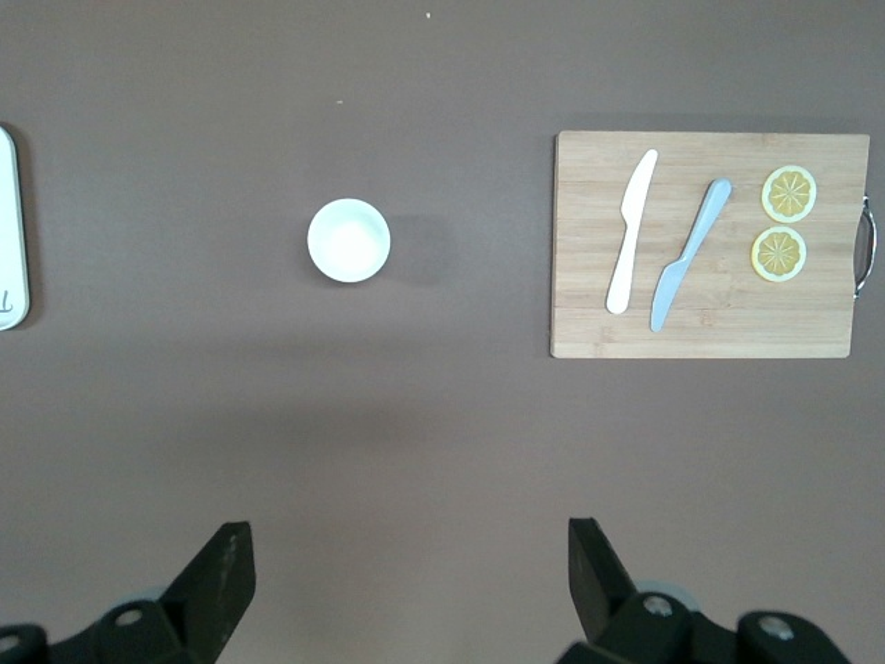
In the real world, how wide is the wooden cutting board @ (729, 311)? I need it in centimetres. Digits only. 32.9
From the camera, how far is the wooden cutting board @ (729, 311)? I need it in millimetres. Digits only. 578
